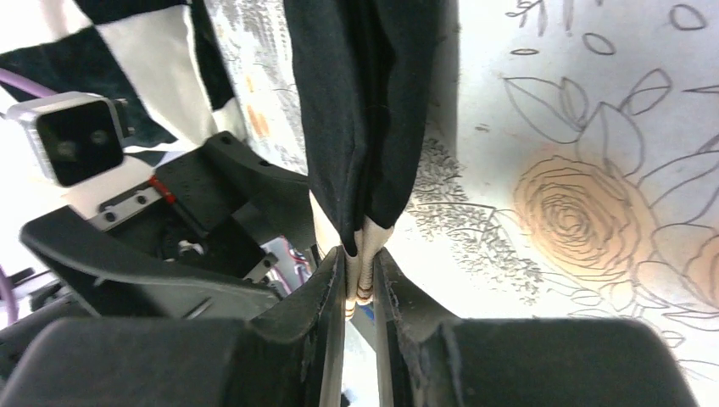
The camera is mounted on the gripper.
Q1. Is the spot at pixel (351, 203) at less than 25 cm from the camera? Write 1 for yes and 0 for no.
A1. 1

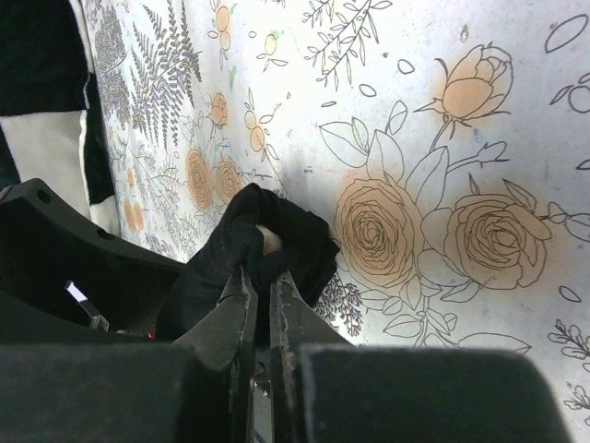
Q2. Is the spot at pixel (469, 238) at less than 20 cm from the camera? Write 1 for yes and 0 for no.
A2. 1

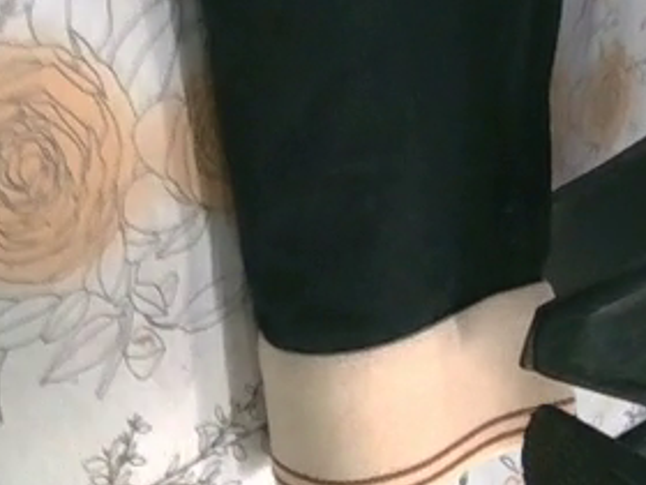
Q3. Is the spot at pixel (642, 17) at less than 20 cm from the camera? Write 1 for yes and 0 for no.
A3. 0

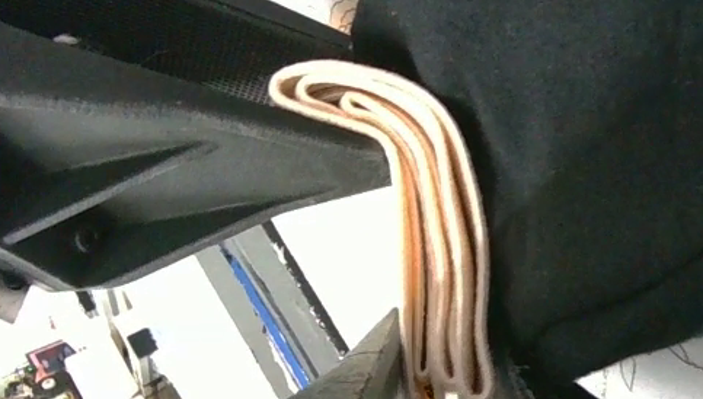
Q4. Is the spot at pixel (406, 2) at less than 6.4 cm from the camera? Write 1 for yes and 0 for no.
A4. 0

